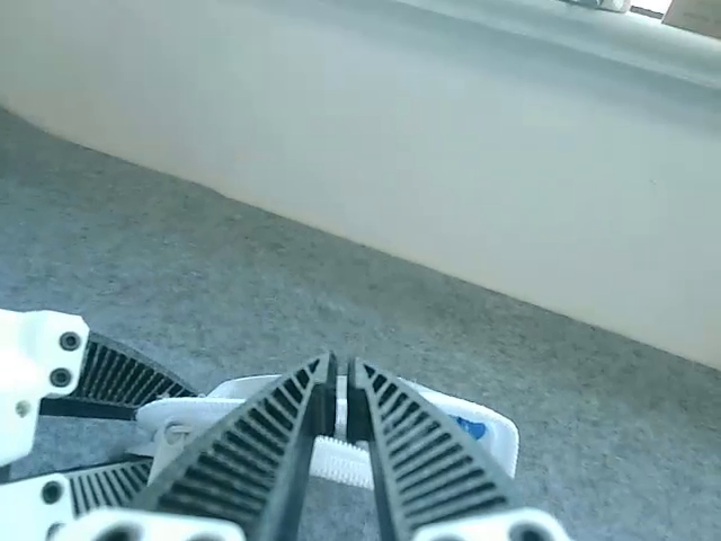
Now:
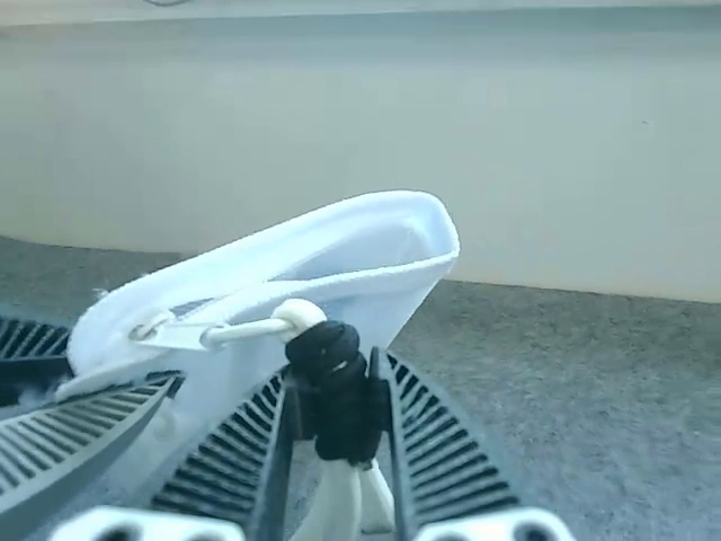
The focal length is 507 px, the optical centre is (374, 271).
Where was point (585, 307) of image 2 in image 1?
[554, 327]
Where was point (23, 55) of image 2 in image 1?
out of view
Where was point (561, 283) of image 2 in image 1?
[539, 301]
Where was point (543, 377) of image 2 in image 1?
[503, 380]
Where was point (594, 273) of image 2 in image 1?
[570, 299]
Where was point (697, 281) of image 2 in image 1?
[656, 328]
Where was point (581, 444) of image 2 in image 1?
[521, 444]
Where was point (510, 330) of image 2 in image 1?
[485, 332]
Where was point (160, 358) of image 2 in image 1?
moved
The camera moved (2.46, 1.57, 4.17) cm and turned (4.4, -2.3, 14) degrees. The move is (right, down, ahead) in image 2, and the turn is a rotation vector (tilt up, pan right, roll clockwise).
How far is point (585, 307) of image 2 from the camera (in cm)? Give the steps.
In image 1: (554, 327)
Lens distortion: small
Without the rotation = (554, 327) rotated by (-4.4, 2.3, -14) degrees = (592, 319)
Parallax in y = 319 − 307 = 12 px
Pixels from centre = 319 − 271 = 48 px
Depth = (focal length × move down − pixels from centre × move ahead) ÷ parallax = (507 × 1.57 − 48 × 4.17) ÷ 12 = (795.99 − 200.16) ÷ 12 = 595.83 ÷ 12 = 49.7 cm
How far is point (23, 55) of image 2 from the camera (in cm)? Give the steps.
In image 1: out of view, so can't triangulate
Depth by eye ≈ 52.2 cm
